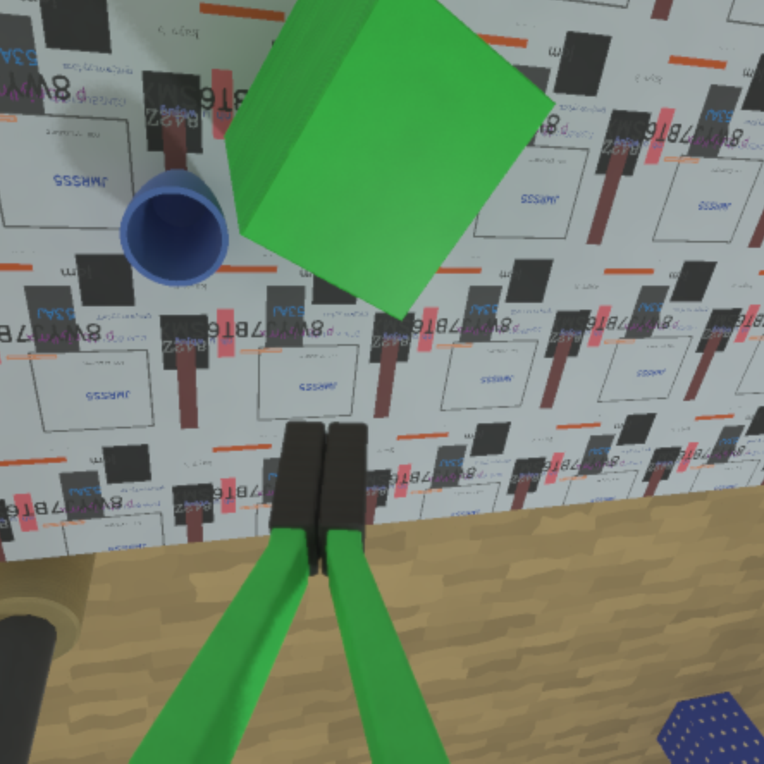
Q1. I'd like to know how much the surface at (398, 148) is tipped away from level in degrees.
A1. 0 deg.

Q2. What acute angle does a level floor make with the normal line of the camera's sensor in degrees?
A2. 54 deg.

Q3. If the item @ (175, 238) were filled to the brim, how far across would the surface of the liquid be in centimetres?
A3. 5 cm.

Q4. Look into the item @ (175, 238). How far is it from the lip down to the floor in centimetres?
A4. 7 cm.

